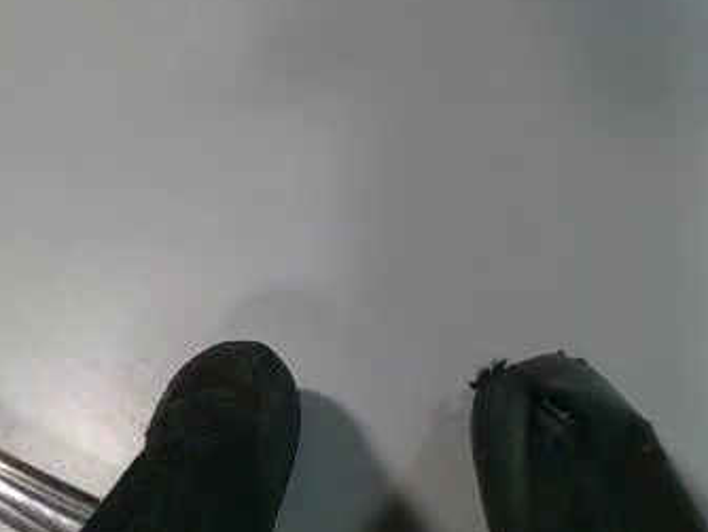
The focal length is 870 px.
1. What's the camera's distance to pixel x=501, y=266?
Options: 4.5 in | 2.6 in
4.5 in
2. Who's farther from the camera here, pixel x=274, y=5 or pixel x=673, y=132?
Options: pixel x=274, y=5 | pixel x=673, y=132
pixel x=274, y=5
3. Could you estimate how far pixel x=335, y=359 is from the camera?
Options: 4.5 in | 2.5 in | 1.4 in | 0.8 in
4.5 in
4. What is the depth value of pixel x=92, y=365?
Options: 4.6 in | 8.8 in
4.6 in
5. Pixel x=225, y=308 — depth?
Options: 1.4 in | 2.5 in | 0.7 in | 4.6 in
4.6 in
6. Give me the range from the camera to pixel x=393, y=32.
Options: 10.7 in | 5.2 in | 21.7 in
5.2 in
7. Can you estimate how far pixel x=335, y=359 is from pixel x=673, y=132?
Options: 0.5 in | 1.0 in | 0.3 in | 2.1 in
2.1 in
